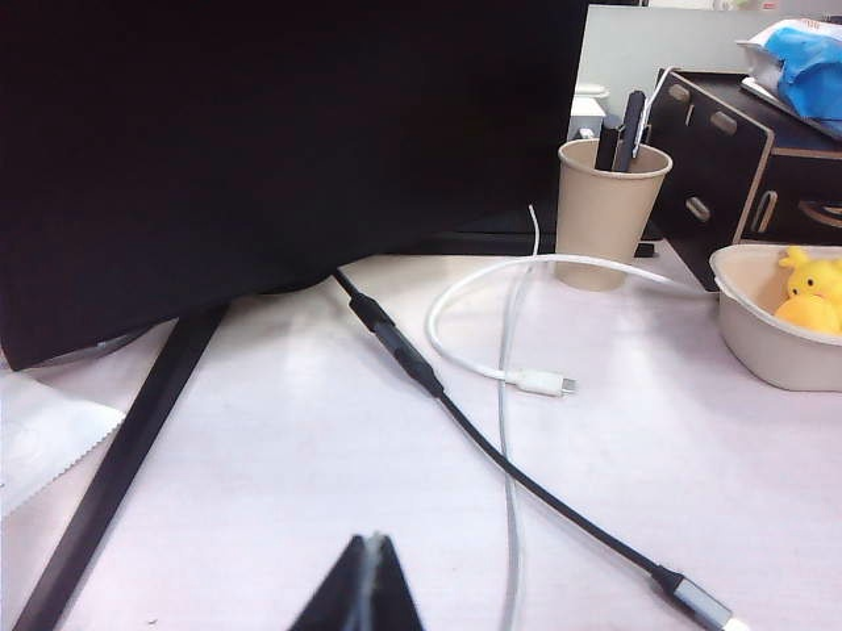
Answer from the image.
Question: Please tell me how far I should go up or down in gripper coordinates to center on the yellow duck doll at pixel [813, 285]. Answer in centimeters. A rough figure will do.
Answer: Shift 9cm down.

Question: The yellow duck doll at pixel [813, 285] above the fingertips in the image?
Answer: Yes.

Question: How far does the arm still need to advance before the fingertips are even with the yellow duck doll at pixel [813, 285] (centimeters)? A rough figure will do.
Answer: Around 28cm forward.

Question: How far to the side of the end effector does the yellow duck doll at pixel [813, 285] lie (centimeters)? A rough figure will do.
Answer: About 25cm to the right.

